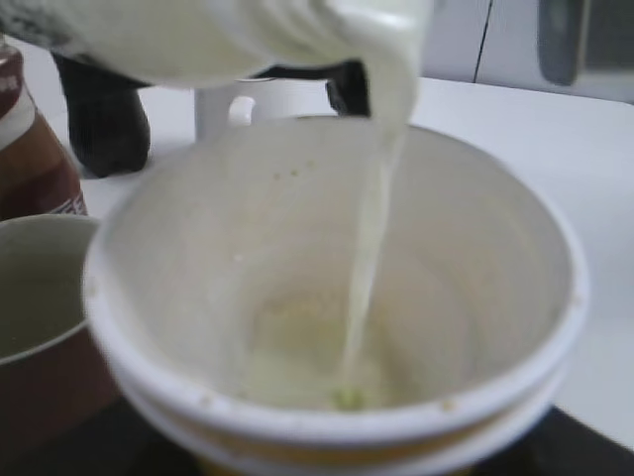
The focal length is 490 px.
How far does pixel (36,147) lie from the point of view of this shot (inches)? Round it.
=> 9 inches.
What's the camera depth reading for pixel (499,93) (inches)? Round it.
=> 25 inches.
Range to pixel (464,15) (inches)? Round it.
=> 26 inches.
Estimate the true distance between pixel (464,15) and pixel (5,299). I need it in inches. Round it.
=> 25 inches.
